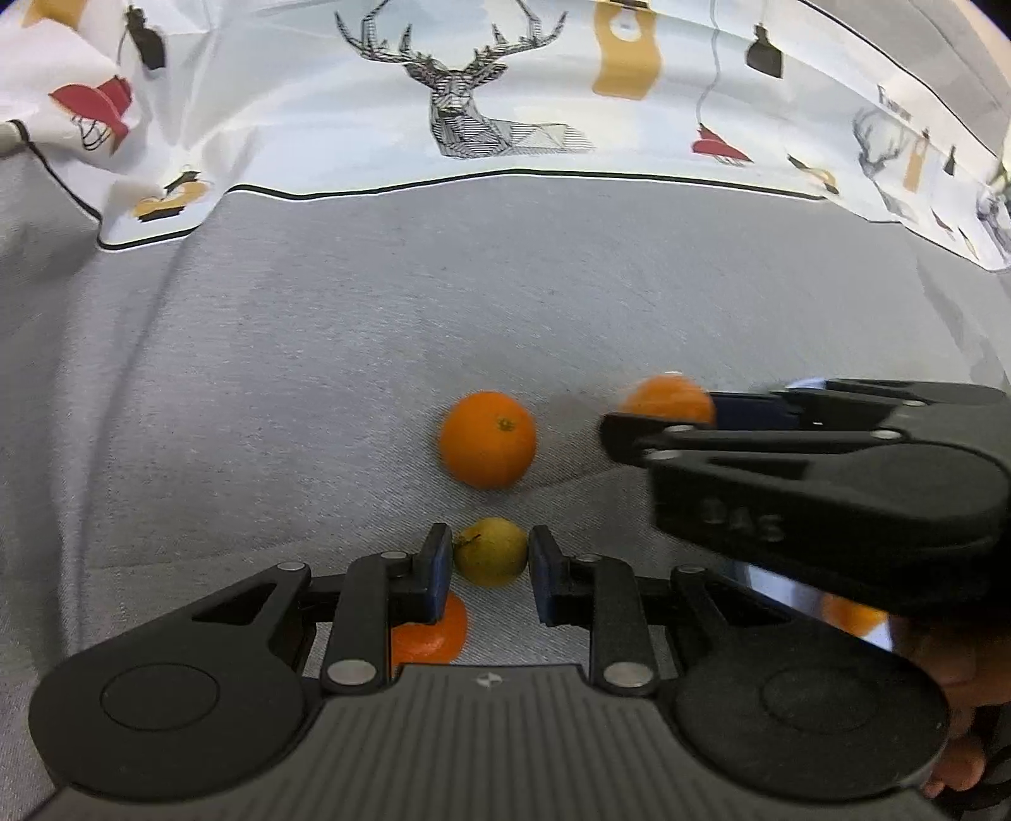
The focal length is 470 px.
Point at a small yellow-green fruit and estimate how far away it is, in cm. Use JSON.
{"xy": [491, 551], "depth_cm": 14.2}
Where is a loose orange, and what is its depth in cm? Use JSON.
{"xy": [488, 438], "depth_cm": 17.9}
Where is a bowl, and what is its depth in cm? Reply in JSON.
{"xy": [849, 616], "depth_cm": 16.7}
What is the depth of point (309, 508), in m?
0.18
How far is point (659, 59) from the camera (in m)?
0.32
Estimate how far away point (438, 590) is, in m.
0.11
